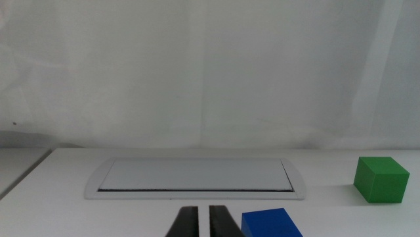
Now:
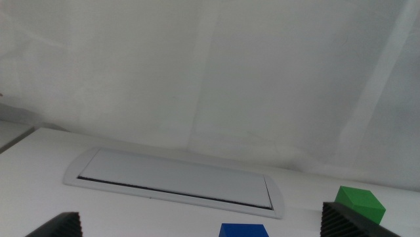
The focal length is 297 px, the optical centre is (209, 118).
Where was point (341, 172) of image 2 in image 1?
[359, 142]
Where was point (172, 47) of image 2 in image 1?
[168, 48]
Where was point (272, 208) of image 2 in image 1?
[293, 190]
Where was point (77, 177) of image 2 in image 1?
[98, 190]
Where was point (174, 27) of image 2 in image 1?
[165, 28]
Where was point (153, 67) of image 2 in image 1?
[152, 71]
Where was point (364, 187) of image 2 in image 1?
[384, 155]
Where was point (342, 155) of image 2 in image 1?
[357, 126]
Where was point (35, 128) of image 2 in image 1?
[51, 149]
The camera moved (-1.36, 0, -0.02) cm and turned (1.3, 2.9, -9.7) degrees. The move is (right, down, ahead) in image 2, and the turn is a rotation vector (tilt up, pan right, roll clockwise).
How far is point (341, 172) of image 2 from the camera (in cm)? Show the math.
In image 1: (359, 142)
Lens distortion: small
With the camera's turn undone = (359, 142) rotated by (-1.3, -2.9, 9.7) degrees = (335, 171)
Disparity in x = 335 - 341 = -6 px, too small to triangulate
Depth by eye ≈ 60.3 cm
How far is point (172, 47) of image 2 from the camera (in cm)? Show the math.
In image 1: (168, 48)
Lens distortion: small
With the camera's turn undone = (168, 48) rotated by (-1.3, -2.9, 9.7) degrees = (165, 47)
Disparity in x = 165 - 172 = -7 px, too small to triangulate
Depth by eye ≈ 50.1 cm
